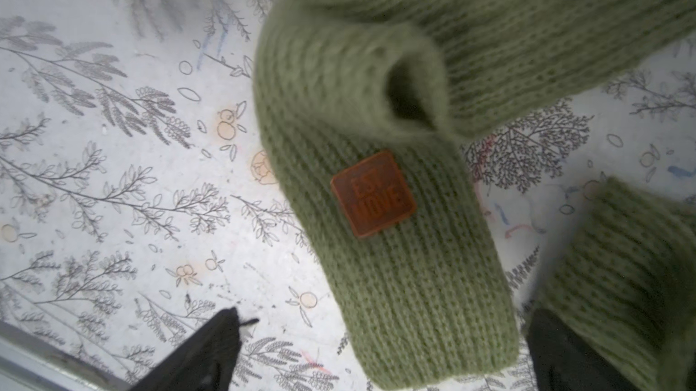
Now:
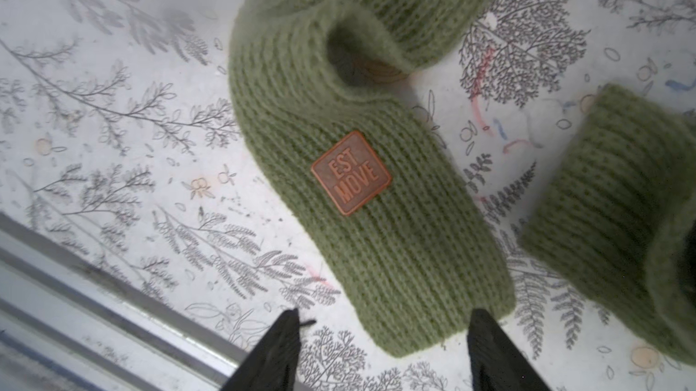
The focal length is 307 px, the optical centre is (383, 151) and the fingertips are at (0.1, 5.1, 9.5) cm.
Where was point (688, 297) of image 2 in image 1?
out of view
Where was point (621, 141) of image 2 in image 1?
[627, 243]
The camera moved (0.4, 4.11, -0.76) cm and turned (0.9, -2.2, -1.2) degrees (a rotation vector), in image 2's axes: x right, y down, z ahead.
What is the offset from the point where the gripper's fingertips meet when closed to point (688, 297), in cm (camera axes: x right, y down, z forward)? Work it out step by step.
Match in image 1: out of view, so can't triangulate
Depth ≈ 10.4 cm
Right of the camera ≈ 10.4 cm
Down from the camera ≈ 4.6 cm
Offset = (right, down, depth) - fingertips = (10.4, 4.6, 10.4) - (0.1, 5.1, 9.5) = (10.3, -0.5, 0.9) cm
If I closed now, would that point be between the fingertips? no
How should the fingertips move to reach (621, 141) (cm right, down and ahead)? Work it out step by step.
Match in image 1: (627, 243)
Lens distortion: small
Without the rotation = (627, 243) rotated by (-0.9, 2.2, 1.2) degrees = (646, 257)
Disparity in y = 257 - 141 = 116 px
Pixels from centre = 257 - 151 = 106 px
Depth = (focal length * move down - pixels from centre * move ahead) / disparity = (307 * 4.11 - 106 * (-0.76)) / 116 = (1261.77 - (-80.56)) / 116 = 1342.33 / 116 = 11.6 cm
Right of the camera = (x - centre x) * depth / focal length = (621 - 383) * 11.6 / 307 = 9.0 cm
Down from the camera = (y - centre y) * depth / focal length = (141 - 151) * 11.6 / 307 = -0.4 cm
Offset = (right, down, depth) - fingertips = (9.0, -0.4, 11.6) - (0.1, 5.1, 9.5) = (8.9, -5.5, 2.1) cm
If I closed now, would that point be between the fingertips? no
